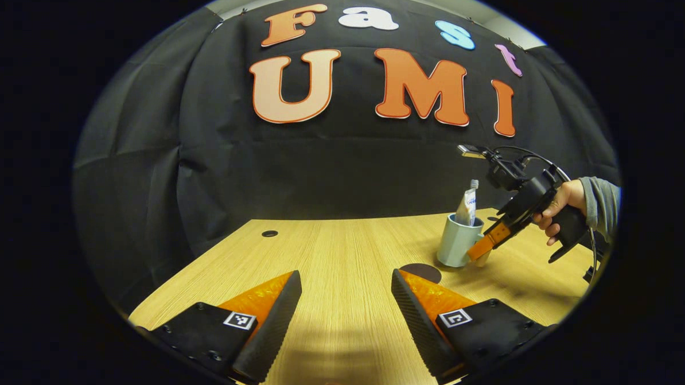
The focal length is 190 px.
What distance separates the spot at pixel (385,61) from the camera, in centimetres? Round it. 46 centimetres
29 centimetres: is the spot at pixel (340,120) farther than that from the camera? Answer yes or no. Yes
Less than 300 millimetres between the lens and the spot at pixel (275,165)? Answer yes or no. No
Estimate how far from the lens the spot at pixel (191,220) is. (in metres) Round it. 0.48 metres
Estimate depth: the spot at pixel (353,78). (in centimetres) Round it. 49 centimetres
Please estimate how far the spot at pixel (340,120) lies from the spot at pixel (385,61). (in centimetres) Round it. 30 centimetres
